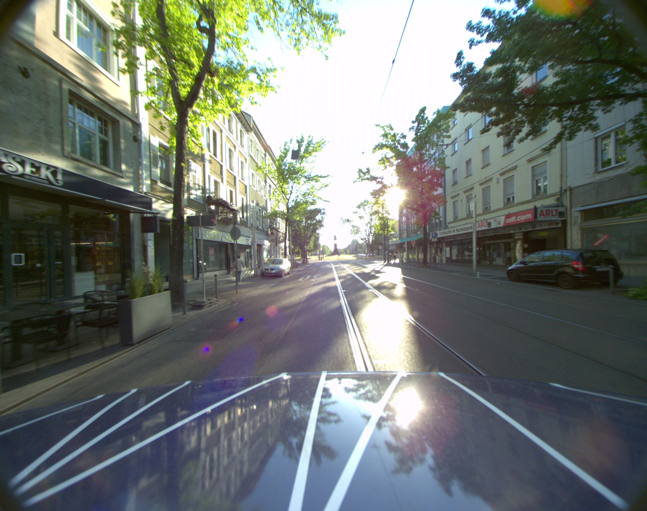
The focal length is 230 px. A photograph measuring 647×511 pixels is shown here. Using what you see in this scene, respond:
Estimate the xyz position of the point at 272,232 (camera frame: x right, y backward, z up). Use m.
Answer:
(-7.40, -32.38, 3.57)

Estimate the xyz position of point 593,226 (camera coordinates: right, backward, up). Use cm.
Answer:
(1451, -1227, 172)

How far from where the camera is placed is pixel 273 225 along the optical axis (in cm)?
3250

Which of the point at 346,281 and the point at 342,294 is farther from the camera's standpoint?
the point at 346,281

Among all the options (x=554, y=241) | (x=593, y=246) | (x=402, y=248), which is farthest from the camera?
(x=402, y=248)

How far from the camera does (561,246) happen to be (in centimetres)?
1409

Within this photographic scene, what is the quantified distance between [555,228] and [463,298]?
11592 mm

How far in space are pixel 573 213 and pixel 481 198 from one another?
8680mm

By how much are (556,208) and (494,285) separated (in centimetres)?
727

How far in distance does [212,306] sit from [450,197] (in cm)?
2822

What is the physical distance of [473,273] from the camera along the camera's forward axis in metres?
17.5

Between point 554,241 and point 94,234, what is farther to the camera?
point 554,241

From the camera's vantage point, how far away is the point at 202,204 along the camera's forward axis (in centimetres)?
1580

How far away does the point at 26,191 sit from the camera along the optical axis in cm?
617

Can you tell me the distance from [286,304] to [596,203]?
55.9ft

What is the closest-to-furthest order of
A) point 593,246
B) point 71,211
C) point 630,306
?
point 630,306 < point 71,211 < point 593,246

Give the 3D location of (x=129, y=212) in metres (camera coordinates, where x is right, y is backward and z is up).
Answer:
(-8.08, -9.39, 1.87)

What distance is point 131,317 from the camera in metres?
4.13

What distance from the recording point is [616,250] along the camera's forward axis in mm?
13161

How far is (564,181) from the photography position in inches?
545

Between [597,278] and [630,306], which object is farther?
[597,278]

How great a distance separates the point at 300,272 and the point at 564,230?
19457 mm

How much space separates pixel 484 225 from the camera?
18.3 m
